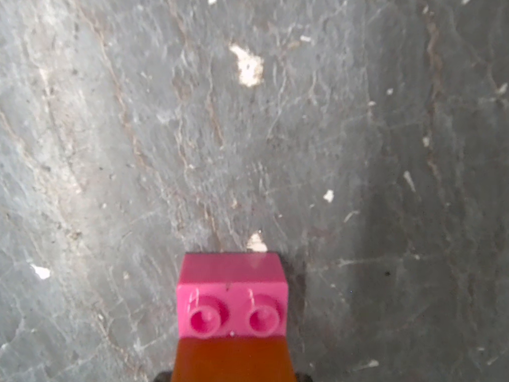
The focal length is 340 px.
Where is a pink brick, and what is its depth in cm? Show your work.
Pixel: (232, 287)
Endpoints: (176, 295), (287, 294)
Size in pixels = √((287 − 176)² + (295 − 294)²) = 111 px
Physical size ≈ 3.1 cm
Distance = focal length × physical size / size in pixels = 340 × 3.1 / 111 = 9.5 cm
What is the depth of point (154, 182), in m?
0.104
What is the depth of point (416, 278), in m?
0.117
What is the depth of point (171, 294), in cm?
11.5
